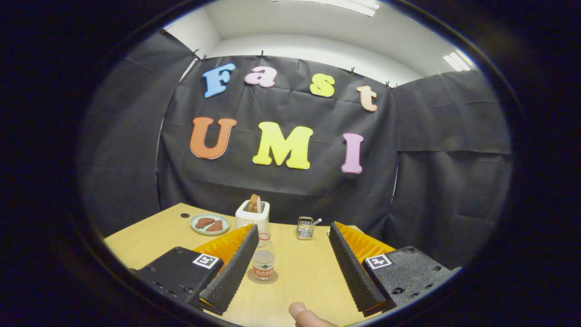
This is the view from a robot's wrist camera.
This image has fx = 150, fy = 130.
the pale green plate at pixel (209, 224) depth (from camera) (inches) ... 22.9
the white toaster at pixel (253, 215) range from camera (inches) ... 20.2
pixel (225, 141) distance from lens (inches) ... 33.3
